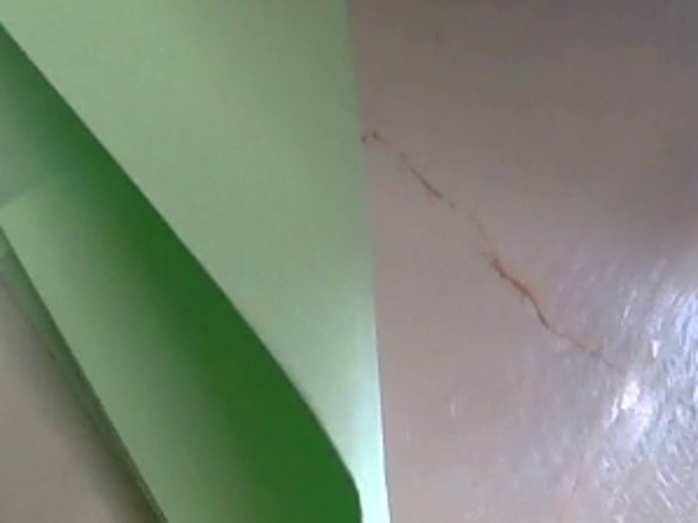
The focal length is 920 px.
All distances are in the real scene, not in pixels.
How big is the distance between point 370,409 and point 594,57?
0.062 m

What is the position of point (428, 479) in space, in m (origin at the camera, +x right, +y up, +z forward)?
(0.009, -0.025, 0.102)

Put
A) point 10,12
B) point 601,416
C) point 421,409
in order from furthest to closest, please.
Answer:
point 601,416
point 421,409
point 10,12

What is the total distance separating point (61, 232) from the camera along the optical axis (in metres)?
0.075

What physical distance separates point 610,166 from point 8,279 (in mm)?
86

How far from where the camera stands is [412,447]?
101 millimetres

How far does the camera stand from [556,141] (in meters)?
0.121

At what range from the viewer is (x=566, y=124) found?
0.123 m

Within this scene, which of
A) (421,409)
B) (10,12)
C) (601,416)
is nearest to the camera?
(10,12)

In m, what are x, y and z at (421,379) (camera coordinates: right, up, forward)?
(0.008, -0.013, 0.102)

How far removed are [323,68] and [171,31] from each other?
0.017 meters

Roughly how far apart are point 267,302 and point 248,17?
0.088 ft

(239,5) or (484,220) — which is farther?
(484,220)

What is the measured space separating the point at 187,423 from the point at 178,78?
3.1 centimetres

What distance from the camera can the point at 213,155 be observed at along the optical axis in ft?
0.280

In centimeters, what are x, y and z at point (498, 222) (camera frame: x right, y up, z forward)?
(1.8, 0.4, 11.2)

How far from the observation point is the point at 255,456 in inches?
3.35

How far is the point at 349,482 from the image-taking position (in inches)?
3.60

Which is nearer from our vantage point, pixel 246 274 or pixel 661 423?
pixel 246 274

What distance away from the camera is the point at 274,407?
8.7 cm

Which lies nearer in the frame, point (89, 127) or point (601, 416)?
point (89, 127)

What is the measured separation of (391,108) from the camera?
0.102 m

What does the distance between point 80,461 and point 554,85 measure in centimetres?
7.8
